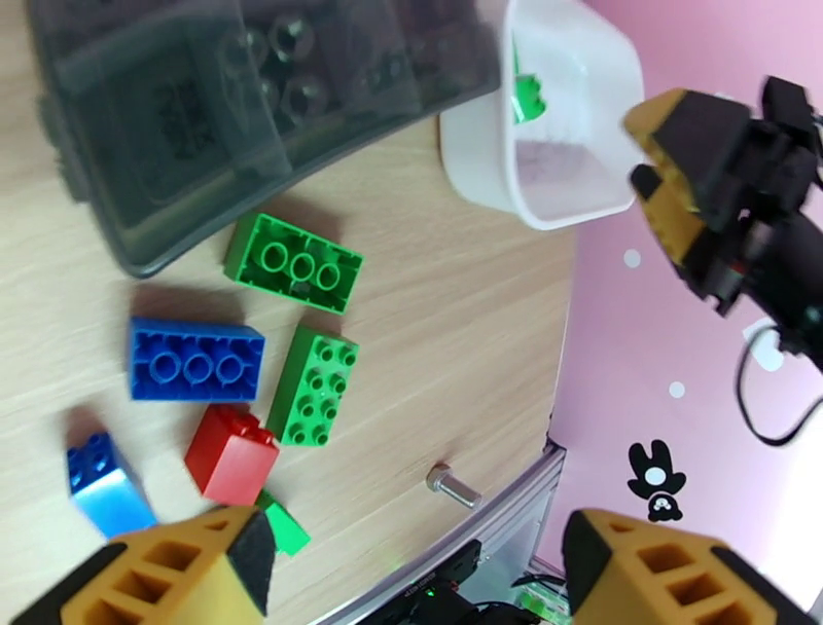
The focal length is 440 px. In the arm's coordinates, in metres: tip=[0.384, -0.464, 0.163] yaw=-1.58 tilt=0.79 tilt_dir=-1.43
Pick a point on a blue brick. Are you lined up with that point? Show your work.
Blue brick: pixel (197, 358)
Where the gripper would land if lowered vertically: (212, 357)
Offset right in the picture ≈ -0.005 m
Offset up in the picture ≈ -0.001 m
Picture right, in the arm's axes = (cos(yaw), sin(yaw)) = (cos(-1.58), sin(-1.58)) = (-0.009, -1.000)
Picture up, in the arm's axes = (-sin(yaw), cos(yaw)) = (1.000, -0.009)
Move = offset right × picture right + offset up × picture up = -0.005 × (-0.009, -1.000) + (-0.001) × (1.000, -0.009) = (-0.001, 0.005) m
Goal = tip + move = (0.384, -0.464) + (-0.001, 0.005) = (0.383, -0.459) m
Length of the move = √((-0.001)² + 0.005²) = 0.005 m
Lined up (within 0.02 m)? 0.005 < 0.02, so yes
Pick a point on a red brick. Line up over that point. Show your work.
Red brick: pixel (233, 451)
Where the gripper would land if lowered vertically: (212, 357)
Offset right in the picture ≈ -0.003 m
Offset up in the picture ≈ -0.046 m
Picture right, in the arm's axes = (cos(yaw), sin(yaw)) = (cos(-1.58), sin(-1.58)) = (-0.009, -1.000)
Picture up, in the arm's axes = (-sin(yaw), cos(yaw)) = (1.000, -0.009)
Move = offset right × picture right + offset up × picture up = -0.003 × (-0.009, -1.000) + (-0.046) × (1.000, -0.009) = (-0.046, 0.003) m
Goal = tip + move = (0.384, -0.464) + (-0.046, 0.003) = (0.338, -0.461) m
Length of the move = √((-0.046)² + 0.003²) = 0.046 m
Lined up to begin with (within 0.02 m)? 0.046 ≥ 0.02, so no
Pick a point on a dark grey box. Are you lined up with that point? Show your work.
Dark grey box: pixel (154, 123)
Where the gripper would land if lowered vertically: (212, 357)
Offset right in the picture ≈ -0.022 m
Offset up in the picture ≈ 0.096 m
Picture right, in the arm's axes = (cos(yaw), sin(yaw)) = (cos(-1.58), sin(-1.58)) = (-0.009, -1.000)
Picture up, in the arm's axes = (-sin(yaw), cos(yaw)) = (1.000, -0.009)
Move = offset right × picture right + offset up × picture up = -0.022 × (-0.009, -1.000) + 0.096 × (1.000, -0.009) = (0.096, 0.021) m
Goal = tip + move = (0.384, -0.464) + (0.096, 0.021) = (0.480, -0.443) m
Length of the move = √(0.096² + 0.021²) = 0.098 m
Lined up (within 0.02 m)? 0.098 ≥ 0.02, so no
